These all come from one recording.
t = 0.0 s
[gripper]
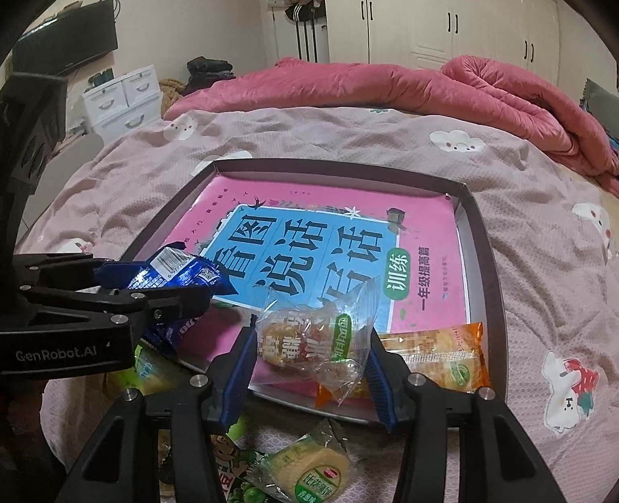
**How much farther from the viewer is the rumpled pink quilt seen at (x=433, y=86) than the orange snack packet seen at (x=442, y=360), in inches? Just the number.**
14.4

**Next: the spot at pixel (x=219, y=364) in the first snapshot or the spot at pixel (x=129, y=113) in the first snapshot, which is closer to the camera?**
spot at pixel (x=219, y=364) in the first snapshot

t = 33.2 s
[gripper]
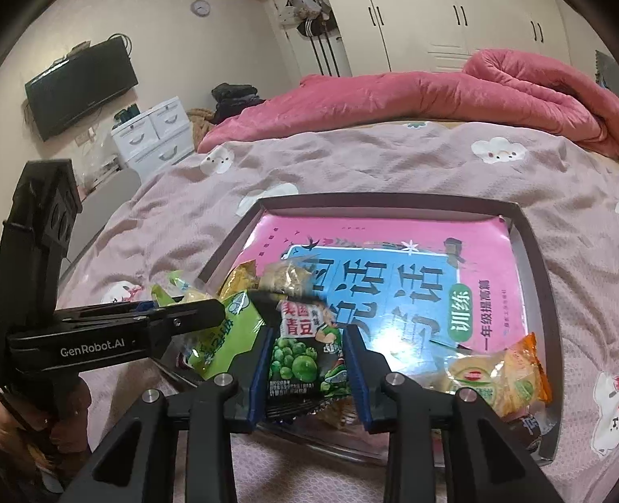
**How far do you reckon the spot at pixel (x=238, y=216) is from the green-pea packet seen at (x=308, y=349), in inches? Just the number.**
9.5

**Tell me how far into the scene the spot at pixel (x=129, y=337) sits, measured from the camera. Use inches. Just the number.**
3.3

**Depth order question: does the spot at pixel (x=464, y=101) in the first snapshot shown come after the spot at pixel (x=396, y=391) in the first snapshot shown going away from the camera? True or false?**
true

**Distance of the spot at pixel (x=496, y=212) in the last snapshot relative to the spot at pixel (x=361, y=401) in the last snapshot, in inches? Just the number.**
8.9

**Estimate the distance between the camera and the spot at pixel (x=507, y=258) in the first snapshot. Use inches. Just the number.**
6.8

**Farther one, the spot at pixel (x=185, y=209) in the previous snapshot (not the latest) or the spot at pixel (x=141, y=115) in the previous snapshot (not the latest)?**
spot at pixel (x=141, y=115) in the previous snapshot (not the latest)

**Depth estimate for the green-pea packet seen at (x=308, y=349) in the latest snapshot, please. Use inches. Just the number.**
4.3

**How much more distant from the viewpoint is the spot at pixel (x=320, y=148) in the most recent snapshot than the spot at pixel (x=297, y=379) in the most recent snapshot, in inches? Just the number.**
12.1

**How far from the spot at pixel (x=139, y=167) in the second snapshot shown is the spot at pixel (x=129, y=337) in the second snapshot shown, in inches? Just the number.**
57.3

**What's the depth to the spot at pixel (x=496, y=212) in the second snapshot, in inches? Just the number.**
7.6

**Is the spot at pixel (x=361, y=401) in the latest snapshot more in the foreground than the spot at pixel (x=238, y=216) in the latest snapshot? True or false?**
true

